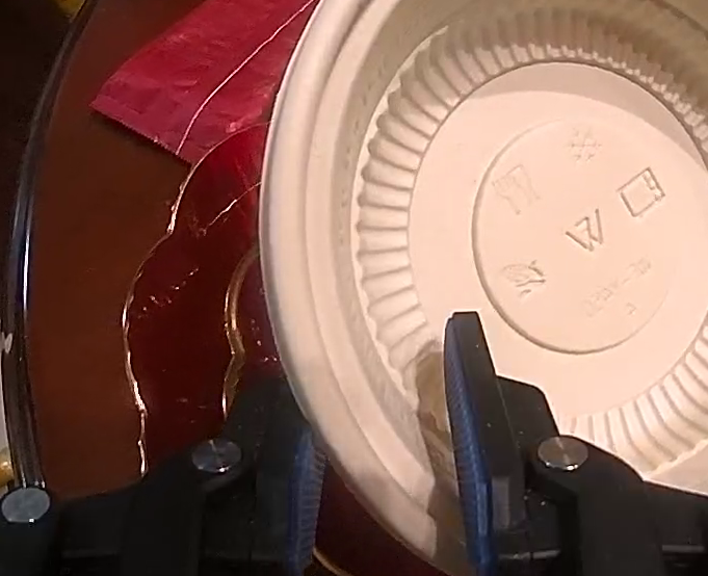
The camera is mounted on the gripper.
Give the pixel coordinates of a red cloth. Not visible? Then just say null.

column 214, row 61

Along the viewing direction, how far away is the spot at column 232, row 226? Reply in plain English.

176 millimeters, roughly.

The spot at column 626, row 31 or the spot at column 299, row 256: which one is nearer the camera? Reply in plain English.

The spot at column 299, row 256.

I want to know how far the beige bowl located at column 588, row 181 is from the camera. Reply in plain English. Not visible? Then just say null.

Depth: 137 millimeters.

